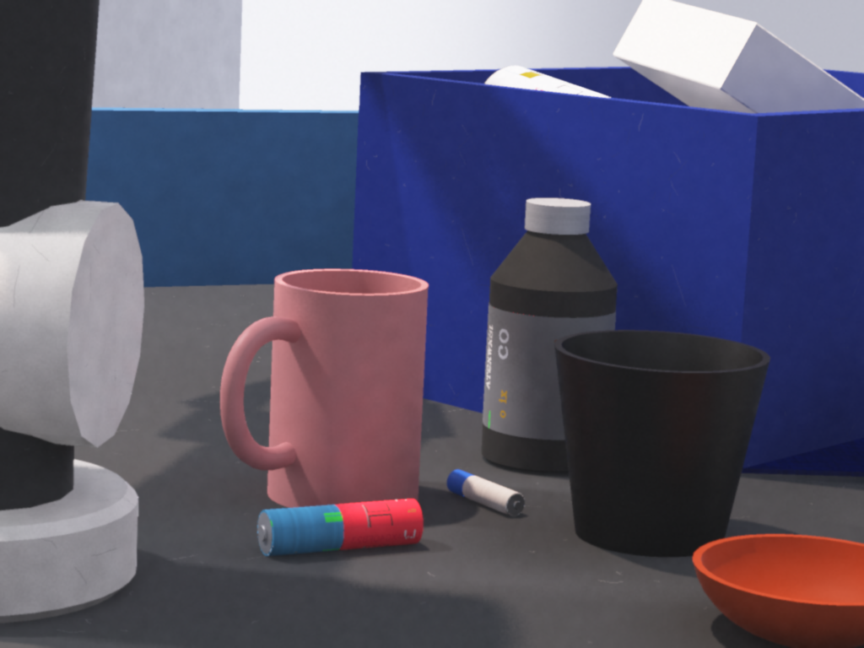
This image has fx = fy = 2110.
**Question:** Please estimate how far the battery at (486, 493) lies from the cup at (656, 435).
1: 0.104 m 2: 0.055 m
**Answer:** 1

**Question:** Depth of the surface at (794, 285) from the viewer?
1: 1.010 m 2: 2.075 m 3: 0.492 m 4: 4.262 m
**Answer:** 1

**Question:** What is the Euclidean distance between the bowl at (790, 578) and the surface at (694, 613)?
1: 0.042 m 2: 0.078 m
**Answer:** 1

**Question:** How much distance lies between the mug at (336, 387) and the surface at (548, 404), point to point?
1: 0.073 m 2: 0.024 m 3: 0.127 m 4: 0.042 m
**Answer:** 3

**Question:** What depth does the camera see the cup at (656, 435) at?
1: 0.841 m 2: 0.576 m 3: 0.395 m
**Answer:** 1

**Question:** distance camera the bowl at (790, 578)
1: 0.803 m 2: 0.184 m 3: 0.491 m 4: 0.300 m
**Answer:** 1

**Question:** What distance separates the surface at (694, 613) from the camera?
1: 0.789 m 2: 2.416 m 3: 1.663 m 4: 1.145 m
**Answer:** 1

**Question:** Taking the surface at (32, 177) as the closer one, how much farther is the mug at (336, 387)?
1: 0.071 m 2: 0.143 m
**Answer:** 2

